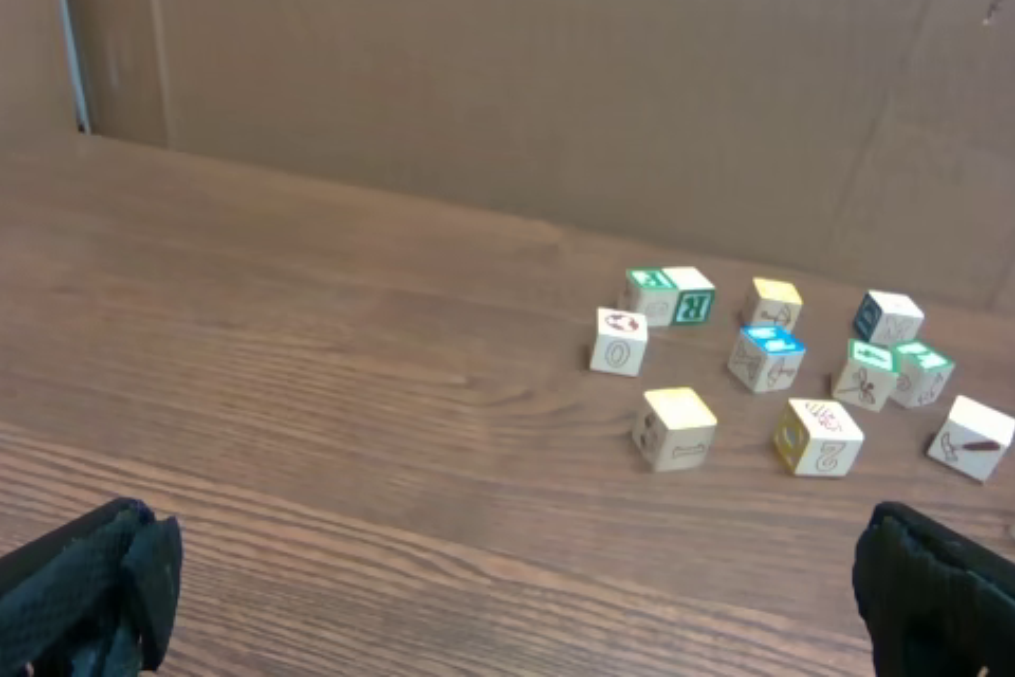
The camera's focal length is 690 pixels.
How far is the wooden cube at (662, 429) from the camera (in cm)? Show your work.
Real span: about 4.2 cm
Edge pixels: (633, 429), (715, 429)
Apparent span = 715 - 633 = 82 px
Depth = focal length * real span / apparent span = 690 * 4.2 / 82 = 35.3 cm
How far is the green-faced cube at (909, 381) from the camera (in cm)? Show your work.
Real span: about 4.2 cm
Edge pixels: (897, 403), (931, 346)
Apparent span = sqrt((931 - 897)^2 + (403 - 346)^2) = 66 px
Depth = focal length * real span / apparent span = 690 * 4.2 / 66 = 43.9 cm
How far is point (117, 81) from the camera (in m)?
0.708
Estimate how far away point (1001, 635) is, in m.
0.063
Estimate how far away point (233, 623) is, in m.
0.258
